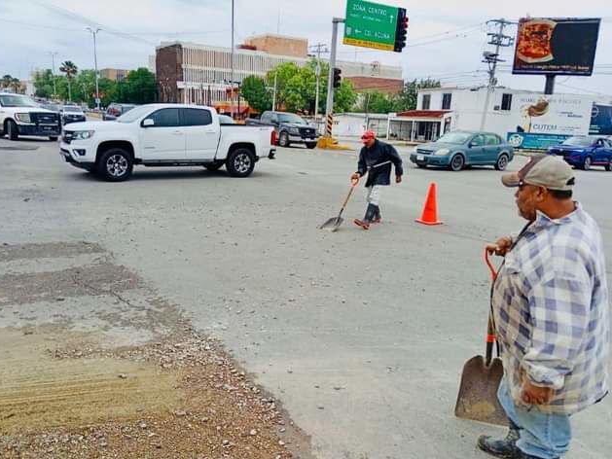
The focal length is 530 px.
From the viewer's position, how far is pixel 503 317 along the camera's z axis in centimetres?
256

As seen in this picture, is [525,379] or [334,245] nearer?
[525,379]

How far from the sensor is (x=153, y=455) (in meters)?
2.86

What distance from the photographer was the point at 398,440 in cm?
317

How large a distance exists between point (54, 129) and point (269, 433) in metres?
23.5

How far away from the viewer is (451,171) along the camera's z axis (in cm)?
2114

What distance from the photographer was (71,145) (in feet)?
40.3

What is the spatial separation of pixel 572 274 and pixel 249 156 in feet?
43.7

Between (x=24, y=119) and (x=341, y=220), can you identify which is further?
(x=24, y=119)

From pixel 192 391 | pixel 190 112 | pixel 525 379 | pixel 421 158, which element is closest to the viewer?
pixel 525 379

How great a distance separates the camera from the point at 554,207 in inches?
91.0

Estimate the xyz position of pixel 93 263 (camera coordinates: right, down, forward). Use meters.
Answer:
(-2.57, 0.41, 6.35)

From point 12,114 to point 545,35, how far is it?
140ft

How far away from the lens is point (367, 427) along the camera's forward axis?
129 inches

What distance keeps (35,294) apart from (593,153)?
28.8 meters

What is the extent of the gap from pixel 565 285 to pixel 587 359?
1.37 feet

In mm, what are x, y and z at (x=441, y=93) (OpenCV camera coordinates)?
(14996, -15073, 59144)

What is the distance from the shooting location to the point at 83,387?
3.50m

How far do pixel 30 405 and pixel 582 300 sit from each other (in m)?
3.14

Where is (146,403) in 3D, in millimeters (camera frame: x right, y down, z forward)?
(-1021, 1111, 3360)

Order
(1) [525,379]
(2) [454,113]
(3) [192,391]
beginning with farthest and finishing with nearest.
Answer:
1. (2) [454,113]
2. (3) [192,391]
3. (1) [525,379]

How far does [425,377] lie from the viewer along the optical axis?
3.94m
